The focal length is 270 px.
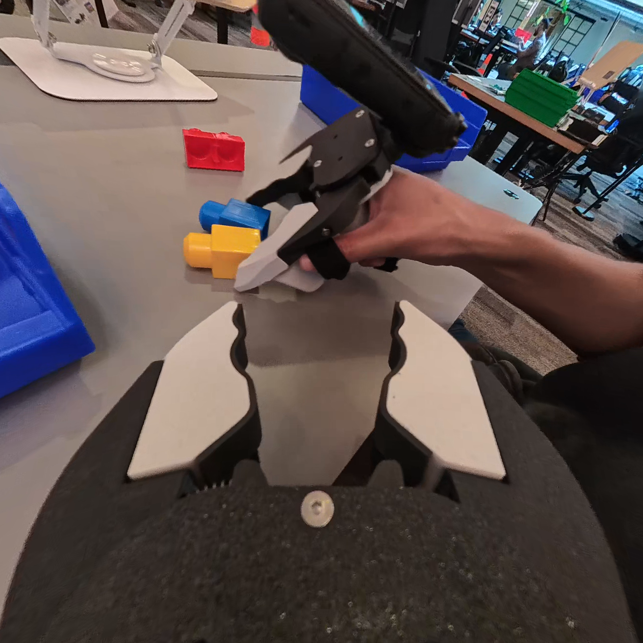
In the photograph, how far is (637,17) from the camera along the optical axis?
3.877m

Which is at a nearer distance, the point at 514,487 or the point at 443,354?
the point at 514,487

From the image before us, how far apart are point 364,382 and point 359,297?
0.292 ft

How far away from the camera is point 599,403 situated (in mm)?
218

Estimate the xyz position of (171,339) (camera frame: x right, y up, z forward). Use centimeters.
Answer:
(-10.4, -1.3, 18.7)

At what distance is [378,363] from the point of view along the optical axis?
0.736ft

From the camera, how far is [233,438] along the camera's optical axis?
0.218 feet

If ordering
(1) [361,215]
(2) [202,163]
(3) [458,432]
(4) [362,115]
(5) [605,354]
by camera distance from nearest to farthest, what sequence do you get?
(3) [458,432]
(4) [362,115]
(1) [361,215]
(5) [605,354]
(2) [202,163]

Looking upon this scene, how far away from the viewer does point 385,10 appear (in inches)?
102.59

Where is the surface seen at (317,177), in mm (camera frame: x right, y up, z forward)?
(-2, 96, 181)

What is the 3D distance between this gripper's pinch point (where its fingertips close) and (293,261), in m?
0.062

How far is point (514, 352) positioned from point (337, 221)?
1576 millimetres

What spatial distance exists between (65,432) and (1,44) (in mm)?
524

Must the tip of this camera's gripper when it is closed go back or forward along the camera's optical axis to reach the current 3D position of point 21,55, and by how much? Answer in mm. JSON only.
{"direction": "forward", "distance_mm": 193}

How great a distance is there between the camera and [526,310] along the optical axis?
0.846 ft

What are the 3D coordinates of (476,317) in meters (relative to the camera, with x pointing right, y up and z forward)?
(0.835, 0.023, 1.457)

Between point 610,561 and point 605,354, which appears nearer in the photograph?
point 610,561

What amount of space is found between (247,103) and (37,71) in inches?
10.41

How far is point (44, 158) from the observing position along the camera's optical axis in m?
0.253

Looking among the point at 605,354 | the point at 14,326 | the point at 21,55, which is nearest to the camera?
the point at 14,326

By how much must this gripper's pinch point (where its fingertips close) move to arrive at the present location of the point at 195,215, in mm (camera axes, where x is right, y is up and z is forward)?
(-123, 95, 122)

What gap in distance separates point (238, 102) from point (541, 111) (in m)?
1.584

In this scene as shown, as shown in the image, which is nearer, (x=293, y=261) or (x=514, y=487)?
(x=514, y=487)

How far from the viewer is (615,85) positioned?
255.8 cm

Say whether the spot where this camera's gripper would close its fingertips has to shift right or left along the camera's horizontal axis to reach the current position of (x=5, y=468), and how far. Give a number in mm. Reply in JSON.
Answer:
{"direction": "left", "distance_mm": 149}

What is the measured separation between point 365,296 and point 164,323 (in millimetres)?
174

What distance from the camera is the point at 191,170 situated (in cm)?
30.5
